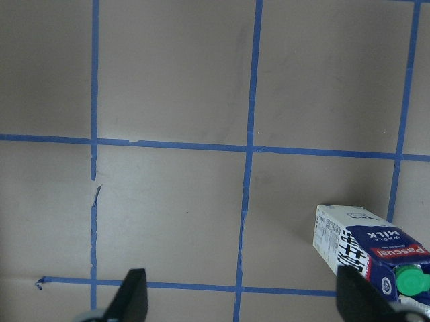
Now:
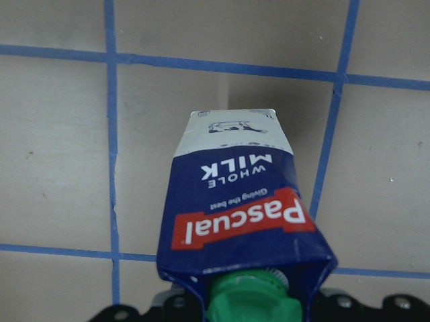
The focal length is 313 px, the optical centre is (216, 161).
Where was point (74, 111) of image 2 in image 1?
[221, 183]
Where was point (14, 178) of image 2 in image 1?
[172, 231]
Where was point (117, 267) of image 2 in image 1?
[239, 299]
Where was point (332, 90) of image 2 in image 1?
[393, 164]
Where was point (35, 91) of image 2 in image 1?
[196, 171]
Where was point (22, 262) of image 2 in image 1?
[167, 297]
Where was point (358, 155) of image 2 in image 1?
[414, 208]
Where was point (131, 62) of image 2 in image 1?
[261, 151]
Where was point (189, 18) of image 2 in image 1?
[300, 123]
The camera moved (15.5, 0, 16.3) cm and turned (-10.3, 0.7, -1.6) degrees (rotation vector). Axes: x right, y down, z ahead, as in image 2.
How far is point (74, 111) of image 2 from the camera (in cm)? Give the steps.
In image 1: (221, 183)
Lens distortion: small
Without the rotation = (221, 183) rotated by (10.3, -0.7, 1.6) degrees = (217, 127)
Shift in x = 217 - 74 = 143 px
Pixels from centre = 217 - 216 = 1 px
Depth = (focal length * move right - pixels from centre * move ahead) / shift = (313 * 15.5 - 1 * 16.3) / 143 = (4851.5 - 16.3) / 143 = 4835.2 / 143 = 33.8 cm
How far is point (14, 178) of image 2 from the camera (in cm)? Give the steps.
In image 1: (172, 231)
Lens distortion: small
Without the rotation = (172, 231) rotated by (10.3, -0.7, 1.6) degrees = (168, 172)
Shift in x = 168 - 14 = 154 px
Pixels from centre = 168 - 216 = -48 px
Depth = (focal length * move right - pixels from centre * move ahead) / shift = (313 * 15.5 - (-48) * 16.3) / 154 = (4851.5 - (-782.4)) / 154 = 5633.9 / 154 = 36.6 cm
